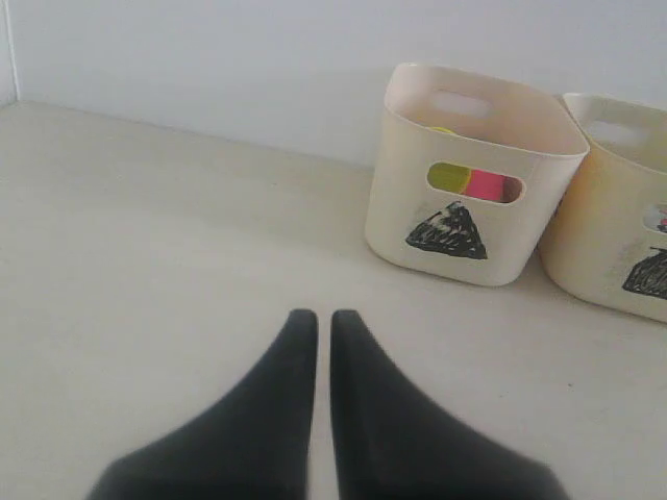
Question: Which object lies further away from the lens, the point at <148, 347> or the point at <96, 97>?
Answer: the point at <96, 97>

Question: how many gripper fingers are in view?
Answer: two

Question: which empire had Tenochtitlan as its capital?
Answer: the Aztec Empire

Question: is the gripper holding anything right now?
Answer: no, it's empty

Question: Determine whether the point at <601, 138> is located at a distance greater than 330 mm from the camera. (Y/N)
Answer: Y

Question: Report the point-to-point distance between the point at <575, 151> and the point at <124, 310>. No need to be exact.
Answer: about 395 mm

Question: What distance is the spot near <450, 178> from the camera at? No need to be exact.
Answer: about 447 mm

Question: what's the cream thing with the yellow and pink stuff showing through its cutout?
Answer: a plastic storage bin

